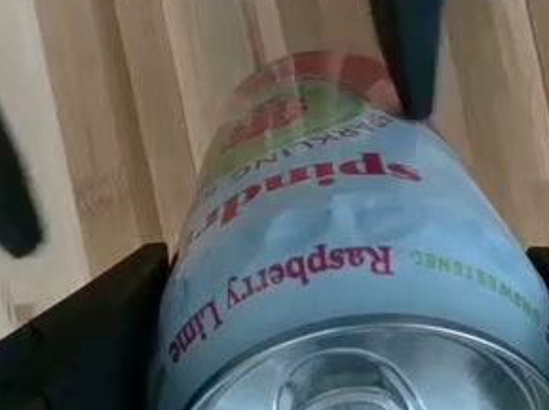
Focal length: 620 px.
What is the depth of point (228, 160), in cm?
10.7
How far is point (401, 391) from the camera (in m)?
0.075
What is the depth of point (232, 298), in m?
0.077
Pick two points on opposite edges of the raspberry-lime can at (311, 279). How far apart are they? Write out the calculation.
Real size ≈ 5.2 cm
Edge pixels: (170, 279), (540, 279)
Size in pixels = 540 − 170 = 370 px
